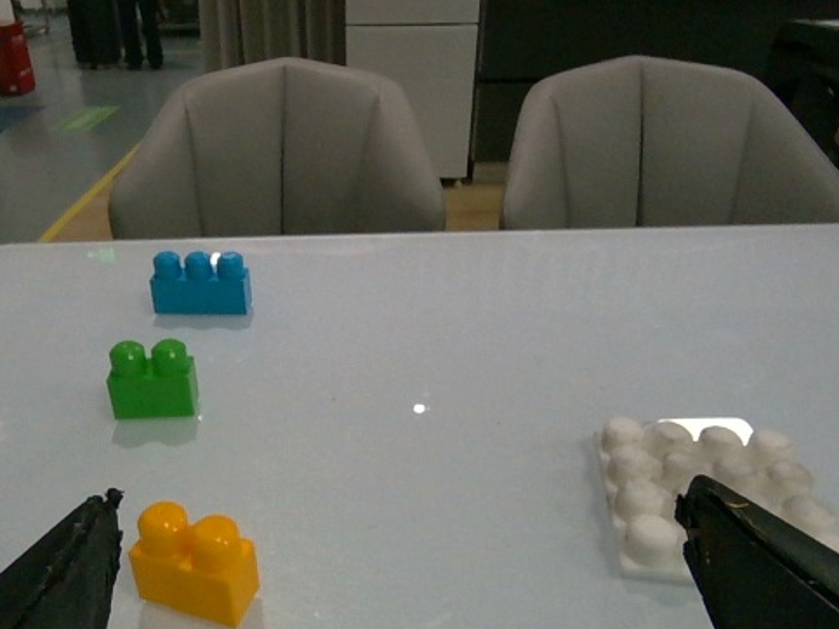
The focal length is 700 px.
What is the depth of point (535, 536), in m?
0.43
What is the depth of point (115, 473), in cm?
49.6
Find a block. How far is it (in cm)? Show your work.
Location: (198, 570)
Opposite edges: (135, 545), (257, 579)
Apparent span = sqrt((257 - 135)^2 + (579 - 545)^2) = 127 px
True span: about 7.0 cm
Distance = focal length * true span / apparent span = 700 * 7.0 / 127 = 38.6 cm
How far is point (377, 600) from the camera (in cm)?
39.4
